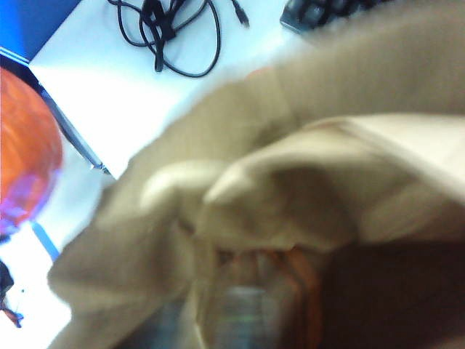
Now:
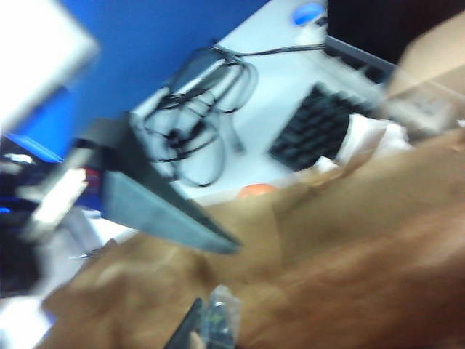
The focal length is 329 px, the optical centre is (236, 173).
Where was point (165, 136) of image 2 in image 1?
[138, 10]
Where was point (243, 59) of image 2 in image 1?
out of view
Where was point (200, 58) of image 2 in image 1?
out of view
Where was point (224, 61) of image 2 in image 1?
out of view
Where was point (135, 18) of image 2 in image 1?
out of view
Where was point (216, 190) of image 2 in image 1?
[212, 81]
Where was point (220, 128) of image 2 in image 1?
out of view
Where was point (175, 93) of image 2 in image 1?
out of view
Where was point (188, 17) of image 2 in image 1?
out of view
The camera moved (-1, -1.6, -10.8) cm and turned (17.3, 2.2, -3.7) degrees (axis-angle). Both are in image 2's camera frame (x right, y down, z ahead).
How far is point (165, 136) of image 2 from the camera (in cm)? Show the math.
Same point in image 1: (138, 10)
Lens distortion: small
With the camera's turn undone = (138, 10) rotated by (-17.3, -2.2, 3.7) degrees = (141, 114)
Disparity in x = 141 - 165 = -24 px
Pixels from centre = 141 - 236 = -95 px
Depth = (focal length * move right - pixels from centre * move ahead) / disparity = (329 * (-1) - (-95) * (-10.8)) / (-24) = (-329 - 1026) / (-24) = -1355 / (-24) = 56.5 cm
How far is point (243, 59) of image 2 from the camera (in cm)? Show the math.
Same point in image 1: out of view, so can't triangulate
Depth: about 61.3 cm
